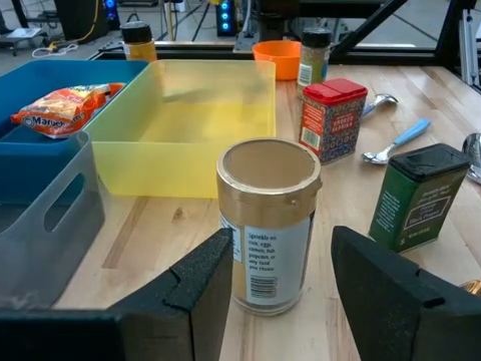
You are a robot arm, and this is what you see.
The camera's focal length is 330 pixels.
> Give me the side offset to the green tin at (x=419, y=196), measured from the fingertips. Round it.
That's 11 cm right.
> How far should you strafe to line up with the red paprika tin at (x=331, y=120)? Round it.
7 cm right, approximately.
> How deep is the tan-lidded jar relative to the fingertips, in the gripper's pointing direction? Round it.
About 6 cm, forward only.
> Does the TCP fall short of the green tin at (x=419, y=196) after 8 cm along its heading? (yes/no)
Yes
> how far forward must the claw go to be level with the red paprika tin at (x=331, y=120)
Round it.
It's 26 cm.
